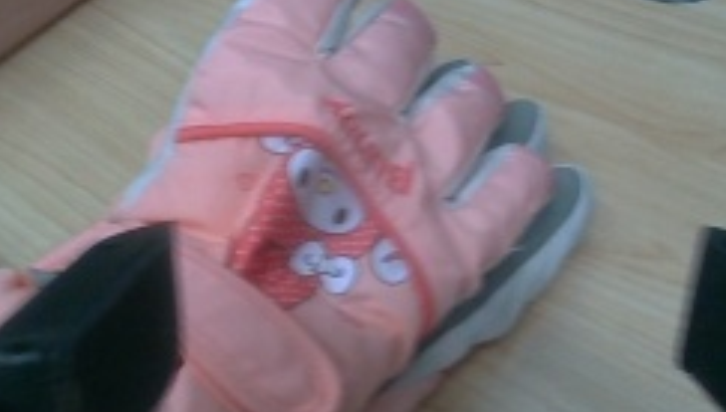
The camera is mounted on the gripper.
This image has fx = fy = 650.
Q: Is it the surface at [679, 22] or the surface at [539, 267] that's closer to the camera?
A: The surface at [539, 267] is closest.
Q: How far is the surface at [596, 13] from where the picture was taken?
A: Somewhere near 32.1 centimetres.
Q: Would the surface at [640, 386] be more than 10 centimetres from the camera in this shot?
A: yep
Q: So how far away from us is the surface at [607, 159] in this picture?
A: Somewhere near 26.3 centimetres.
Q: Depth of the surface at [575, 389] from the viewer?
A: 20.5 centimetres, roughly.
Q: What's the as-the-crow-flies distance from the surface at [575, 389] to the surface at [596, 13]?
A: I'd say 19.8 centimetres.
Q: the depth at the surface at [357, 392]?
A: The surface at [357, 392] sits about 15.3 centimetres away.
